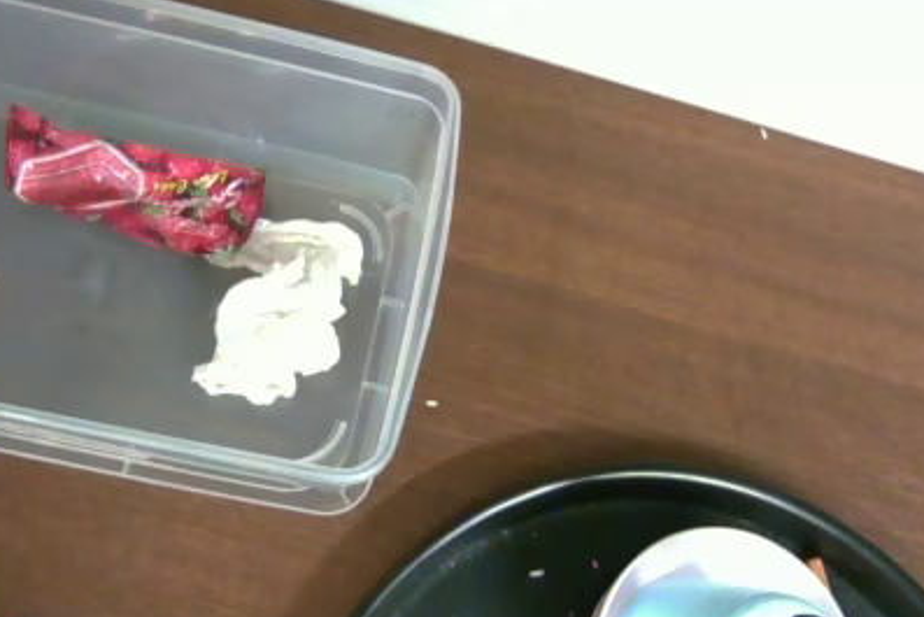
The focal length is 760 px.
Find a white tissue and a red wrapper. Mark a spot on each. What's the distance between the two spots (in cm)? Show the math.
White tissue: pixel (282, 306), depth: about 36.2 cm
Red wrapper: pixel (185, 201), depth: about 38.1 cm
Difference across the image: about 7.6 cm
Depth difference = 38.1 - 36.2 = 1.9 cm
Distance = sqrt(difference across the image^2 + depth difference^2) = sqrt(7.6^2 + 1.9^2) = 7.8 cm
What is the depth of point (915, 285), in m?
0.455
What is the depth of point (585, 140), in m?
0.457
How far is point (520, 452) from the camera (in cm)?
39.3
